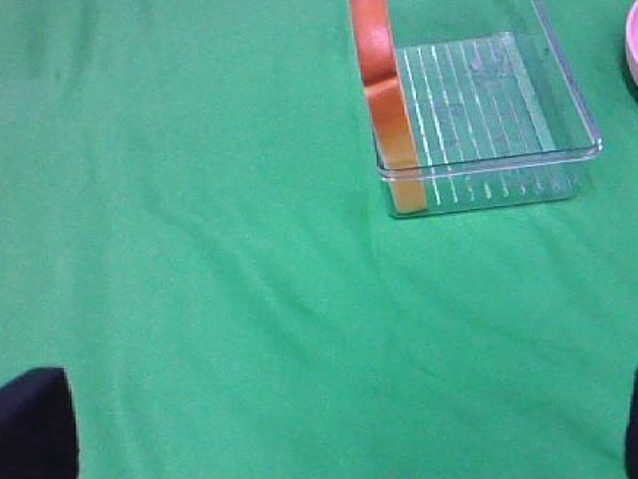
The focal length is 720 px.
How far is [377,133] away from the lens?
0.406 metres

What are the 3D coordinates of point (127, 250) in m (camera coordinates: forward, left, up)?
(0.463, 0.121, -0.007)

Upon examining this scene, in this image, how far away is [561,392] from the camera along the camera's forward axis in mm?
375

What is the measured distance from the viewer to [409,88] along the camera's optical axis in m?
0.532

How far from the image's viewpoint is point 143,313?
1.421 ft

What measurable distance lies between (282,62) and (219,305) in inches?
8.93

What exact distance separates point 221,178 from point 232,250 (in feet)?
0.210

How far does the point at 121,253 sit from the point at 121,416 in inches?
4.41

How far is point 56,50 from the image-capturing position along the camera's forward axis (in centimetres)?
60.1

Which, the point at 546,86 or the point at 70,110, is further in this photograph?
the point at 70,110

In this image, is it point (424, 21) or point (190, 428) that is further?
point (424, 21)

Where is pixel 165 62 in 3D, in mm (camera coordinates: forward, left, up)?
(580, 122, 142)

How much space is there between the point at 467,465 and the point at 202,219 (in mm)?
227

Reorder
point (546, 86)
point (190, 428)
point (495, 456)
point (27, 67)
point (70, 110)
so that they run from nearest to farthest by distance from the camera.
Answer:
point (495, 456)
point (190, 428)
point (546, 86)
point (70, 110)
point (27, 67)

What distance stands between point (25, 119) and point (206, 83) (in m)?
0.136

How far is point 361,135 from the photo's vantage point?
0.507m

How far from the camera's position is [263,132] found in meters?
0.519

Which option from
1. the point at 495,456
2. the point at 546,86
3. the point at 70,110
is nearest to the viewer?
the point at 495,456

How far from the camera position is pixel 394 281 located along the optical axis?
429mm

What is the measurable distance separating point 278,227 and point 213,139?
0.322 ft

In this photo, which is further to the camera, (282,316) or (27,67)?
(27,67)

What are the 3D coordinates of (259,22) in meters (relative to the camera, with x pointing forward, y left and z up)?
(0.600, 0.050, 0.181)

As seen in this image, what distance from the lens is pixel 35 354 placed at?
1.388 feet
